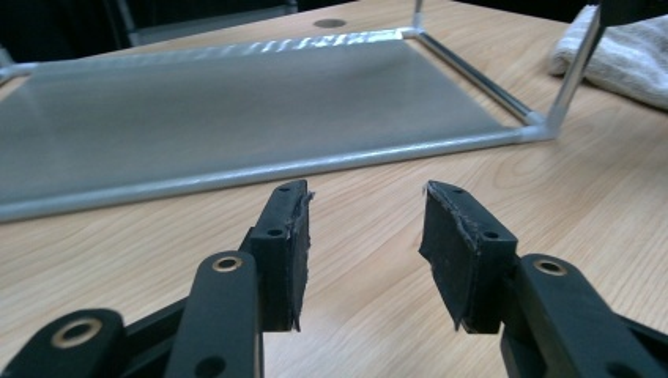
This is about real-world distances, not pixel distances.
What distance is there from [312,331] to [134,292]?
0.09 m

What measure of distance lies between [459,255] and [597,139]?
0.823 feet

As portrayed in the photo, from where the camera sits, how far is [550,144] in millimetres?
254

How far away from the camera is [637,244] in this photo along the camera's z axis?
17.9 centimetres

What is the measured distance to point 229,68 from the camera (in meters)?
0.38

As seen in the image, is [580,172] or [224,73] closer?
[580,172]

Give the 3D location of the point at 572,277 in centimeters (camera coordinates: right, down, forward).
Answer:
(4.5, 1.7, 6.3)

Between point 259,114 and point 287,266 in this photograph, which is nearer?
point 287,266

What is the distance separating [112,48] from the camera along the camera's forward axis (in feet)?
4.73

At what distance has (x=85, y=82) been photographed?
36.3cm

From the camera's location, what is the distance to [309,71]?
36.9cm

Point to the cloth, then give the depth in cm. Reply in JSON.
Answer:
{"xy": [623, 55], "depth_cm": 30.3}

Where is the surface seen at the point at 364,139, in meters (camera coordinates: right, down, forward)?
(0.023, -0.039, 0.263)

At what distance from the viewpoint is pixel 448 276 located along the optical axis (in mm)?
88

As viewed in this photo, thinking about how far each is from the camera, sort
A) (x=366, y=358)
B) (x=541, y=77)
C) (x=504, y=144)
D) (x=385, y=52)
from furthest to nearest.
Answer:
(x=385, y=52) > (x=541, y=77) > (x=504, y=144) > (x=366, y=358)

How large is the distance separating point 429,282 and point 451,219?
0.293ft

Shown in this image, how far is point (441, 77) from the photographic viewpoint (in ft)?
1.15

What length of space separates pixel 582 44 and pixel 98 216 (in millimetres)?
324
